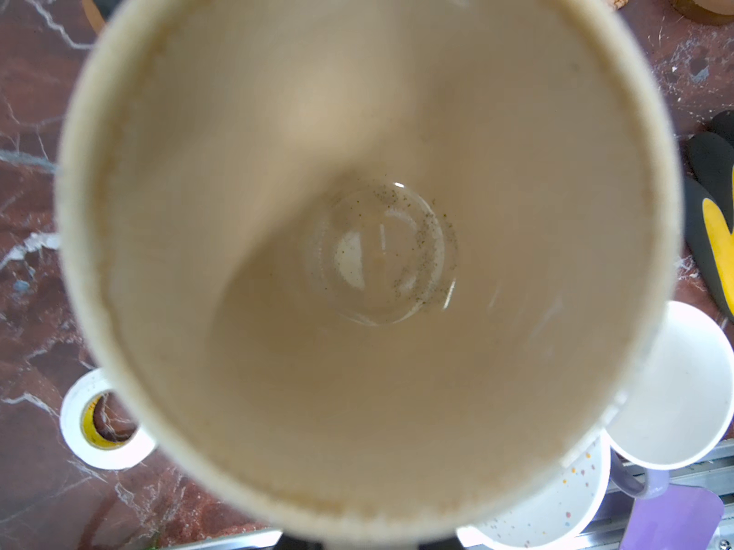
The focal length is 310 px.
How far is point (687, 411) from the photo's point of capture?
187mm

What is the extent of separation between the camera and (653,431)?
0.619ft

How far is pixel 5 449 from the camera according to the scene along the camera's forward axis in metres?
0.242

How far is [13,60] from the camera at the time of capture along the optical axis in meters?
0.242

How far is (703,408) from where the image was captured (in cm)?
18.1

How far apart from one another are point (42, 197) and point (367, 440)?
323mm

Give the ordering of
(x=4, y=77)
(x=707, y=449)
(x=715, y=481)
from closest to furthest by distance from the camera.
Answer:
(x=707, y=449) < (x=4, y=77) < (x=715, y=481)

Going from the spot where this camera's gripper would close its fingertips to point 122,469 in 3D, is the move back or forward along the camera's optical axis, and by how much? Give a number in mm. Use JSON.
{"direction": "forward", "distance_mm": 151}

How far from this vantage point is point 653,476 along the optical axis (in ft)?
0.603

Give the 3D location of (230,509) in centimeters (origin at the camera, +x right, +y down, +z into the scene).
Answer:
(-10.9, 17.5, 24.9)

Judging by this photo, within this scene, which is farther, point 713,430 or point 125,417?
point 125,417

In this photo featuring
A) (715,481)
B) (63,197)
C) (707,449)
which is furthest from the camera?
(715,481)

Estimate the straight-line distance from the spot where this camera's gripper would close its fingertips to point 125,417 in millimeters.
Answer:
249

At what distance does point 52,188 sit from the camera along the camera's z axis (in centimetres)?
24.3

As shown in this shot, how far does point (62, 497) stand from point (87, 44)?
1.091 feet

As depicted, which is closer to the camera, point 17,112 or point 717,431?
point 717,431

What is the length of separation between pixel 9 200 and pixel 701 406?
49.7 cm

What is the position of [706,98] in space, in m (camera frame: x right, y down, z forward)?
(0.297, -0.144, 0.266)

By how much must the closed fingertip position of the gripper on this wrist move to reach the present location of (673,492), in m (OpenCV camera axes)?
(0.237, 0.106, 0.143)

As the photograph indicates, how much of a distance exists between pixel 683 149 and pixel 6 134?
555 mm

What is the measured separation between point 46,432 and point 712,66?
2.042 ft

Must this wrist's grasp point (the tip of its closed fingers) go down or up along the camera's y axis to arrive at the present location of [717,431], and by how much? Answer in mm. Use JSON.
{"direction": "down", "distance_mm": 32}

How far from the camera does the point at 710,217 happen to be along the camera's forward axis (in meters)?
0.245

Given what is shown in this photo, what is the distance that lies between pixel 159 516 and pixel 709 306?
0.489 metres

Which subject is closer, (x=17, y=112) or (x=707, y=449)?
(x=707, y=449)

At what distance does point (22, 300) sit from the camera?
0.242 m

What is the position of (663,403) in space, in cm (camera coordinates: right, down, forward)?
(19.1, 7.7, 19.7)
